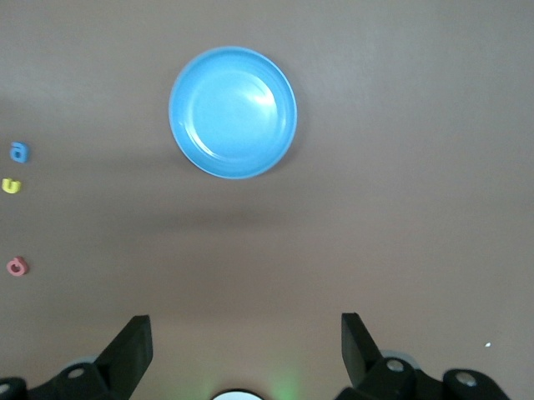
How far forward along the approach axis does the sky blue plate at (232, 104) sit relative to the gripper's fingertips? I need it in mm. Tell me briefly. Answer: Close to 369 mm.
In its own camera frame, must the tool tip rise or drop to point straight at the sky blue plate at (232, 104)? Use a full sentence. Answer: Go up to aim at the sky blue plate at (232, 104).
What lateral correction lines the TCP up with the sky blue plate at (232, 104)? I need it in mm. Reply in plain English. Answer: For the sky blue plate at (232, 104): 44 mm to the left.
